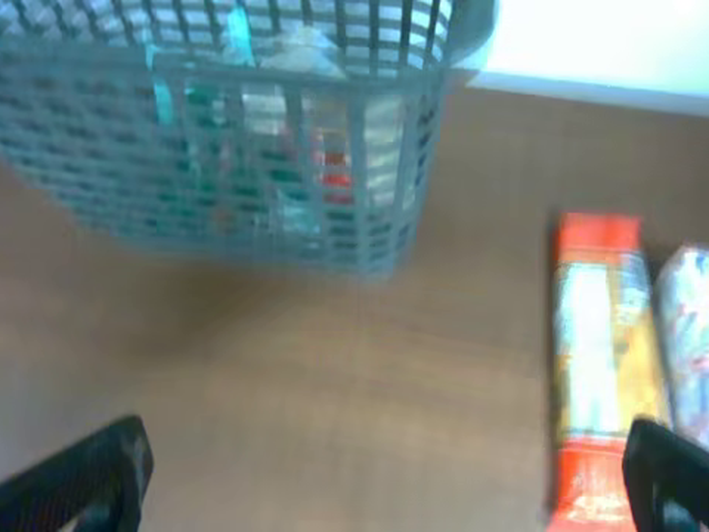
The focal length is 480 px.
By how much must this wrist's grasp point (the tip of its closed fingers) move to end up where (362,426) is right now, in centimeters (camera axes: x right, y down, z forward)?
(0.1, 10.7, 32.8)

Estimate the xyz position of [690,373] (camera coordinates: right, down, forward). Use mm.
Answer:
(289, 92, 390)

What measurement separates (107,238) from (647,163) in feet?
2.123

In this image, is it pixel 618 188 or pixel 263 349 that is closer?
pixel 263 349

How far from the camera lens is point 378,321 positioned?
1.563 ft

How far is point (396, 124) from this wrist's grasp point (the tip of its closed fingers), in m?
0.224

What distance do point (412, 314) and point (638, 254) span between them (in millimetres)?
233

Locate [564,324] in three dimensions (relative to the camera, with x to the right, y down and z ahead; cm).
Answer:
(19.7, 5.4, 43.4)

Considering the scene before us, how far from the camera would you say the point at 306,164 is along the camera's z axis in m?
0.334

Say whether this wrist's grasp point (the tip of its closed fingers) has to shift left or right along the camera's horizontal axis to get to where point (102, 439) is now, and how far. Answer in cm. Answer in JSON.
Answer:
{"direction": "left", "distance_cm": 4.9}

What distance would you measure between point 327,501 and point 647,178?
19.98 inches

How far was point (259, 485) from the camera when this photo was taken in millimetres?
403

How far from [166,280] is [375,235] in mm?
247

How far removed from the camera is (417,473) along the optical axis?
0.398 meters

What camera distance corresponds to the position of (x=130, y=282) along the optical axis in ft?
1.708

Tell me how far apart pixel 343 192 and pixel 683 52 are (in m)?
0.513

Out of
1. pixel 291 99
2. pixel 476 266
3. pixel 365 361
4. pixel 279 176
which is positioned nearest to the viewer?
pixel 291 99

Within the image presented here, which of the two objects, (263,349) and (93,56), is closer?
(93,56)

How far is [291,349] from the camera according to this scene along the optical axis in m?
0.467

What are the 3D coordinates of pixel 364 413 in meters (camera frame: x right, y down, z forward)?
(0.009, 0.131, 0.429)

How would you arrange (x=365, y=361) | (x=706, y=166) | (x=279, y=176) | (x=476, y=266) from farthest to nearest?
1. (x=706, y=166)
2. (x=476, y=266)
3. (x=365, y=361)
4. (x=279, y=176)

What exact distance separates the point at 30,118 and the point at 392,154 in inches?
10.02

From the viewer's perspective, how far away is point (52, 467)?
7.4 cm

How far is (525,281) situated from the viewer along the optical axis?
0.488m

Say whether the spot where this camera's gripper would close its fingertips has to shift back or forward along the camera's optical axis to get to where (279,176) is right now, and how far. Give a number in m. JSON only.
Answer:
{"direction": "forward", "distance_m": 0.263}

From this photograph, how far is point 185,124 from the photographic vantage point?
1.088 ft

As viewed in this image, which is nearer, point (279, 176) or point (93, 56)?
point (93, 56)
